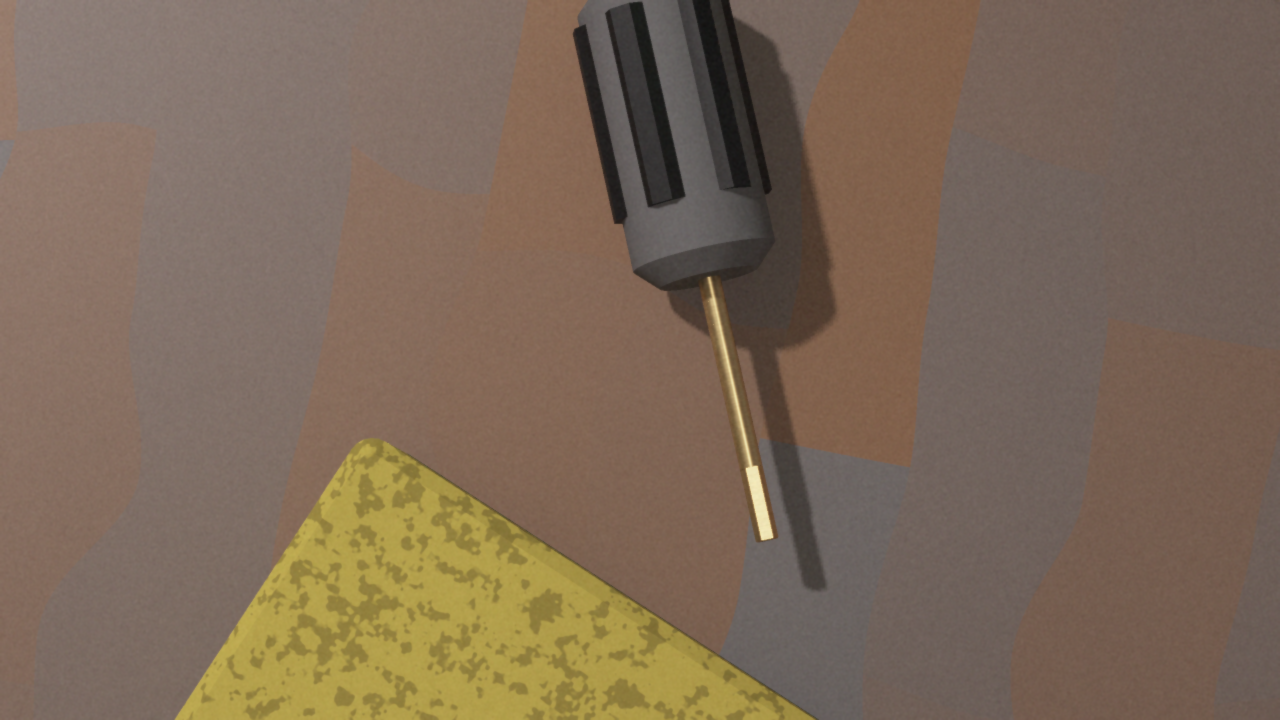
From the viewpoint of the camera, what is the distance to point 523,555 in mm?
312

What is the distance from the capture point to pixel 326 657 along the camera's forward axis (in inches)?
12.26

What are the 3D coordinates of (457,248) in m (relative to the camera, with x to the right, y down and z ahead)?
(-0.025, -0.016, 0.348)

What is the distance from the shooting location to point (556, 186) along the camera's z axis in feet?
1.14

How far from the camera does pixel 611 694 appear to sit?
31.0cm

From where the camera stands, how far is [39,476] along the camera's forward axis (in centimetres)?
34.6

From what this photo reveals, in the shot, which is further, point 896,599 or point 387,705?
point 896,599

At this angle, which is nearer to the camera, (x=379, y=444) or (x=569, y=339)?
(x=379, y=444)

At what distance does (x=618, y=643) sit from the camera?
12.24 inches

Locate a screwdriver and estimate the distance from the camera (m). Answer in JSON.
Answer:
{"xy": [684, 171], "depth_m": 0.328}

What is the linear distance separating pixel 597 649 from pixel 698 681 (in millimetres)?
13

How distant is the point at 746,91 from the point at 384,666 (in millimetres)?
92

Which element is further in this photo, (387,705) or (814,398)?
(814,398)

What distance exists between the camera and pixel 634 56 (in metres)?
0.33

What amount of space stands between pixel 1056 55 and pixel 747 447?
72mm

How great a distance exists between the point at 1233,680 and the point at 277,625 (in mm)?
130

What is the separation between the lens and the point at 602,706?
0.31m

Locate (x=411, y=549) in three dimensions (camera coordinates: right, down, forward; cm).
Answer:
(-2.9, 2.4, 31.3)
